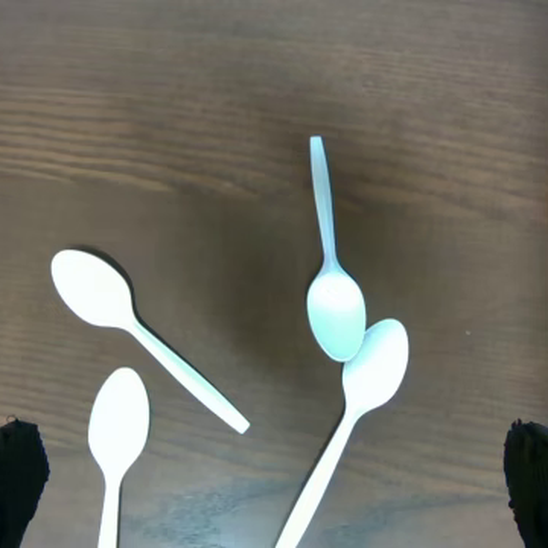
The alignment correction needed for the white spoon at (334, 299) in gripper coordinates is 1.7 inches to the right and 3.2 inches down.
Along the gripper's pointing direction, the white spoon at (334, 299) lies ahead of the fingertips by 8.2 inches.
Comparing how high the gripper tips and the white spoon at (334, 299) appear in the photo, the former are lower.
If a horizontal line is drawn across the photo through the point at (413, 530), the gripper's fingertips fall above it.
